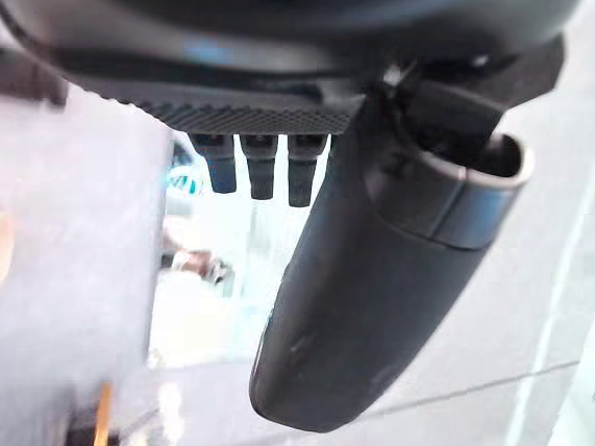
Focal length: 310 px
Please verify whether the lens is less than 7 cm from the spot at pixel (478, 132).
yes

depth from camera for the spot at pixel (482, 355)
Maybe 83.3 cm.

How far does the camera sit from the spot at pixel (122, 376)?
About 51.4 cm from the camera.

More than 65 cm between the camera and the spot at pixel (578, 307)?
yes

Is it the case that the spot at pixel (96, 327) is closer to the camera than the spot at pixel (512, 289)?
yes

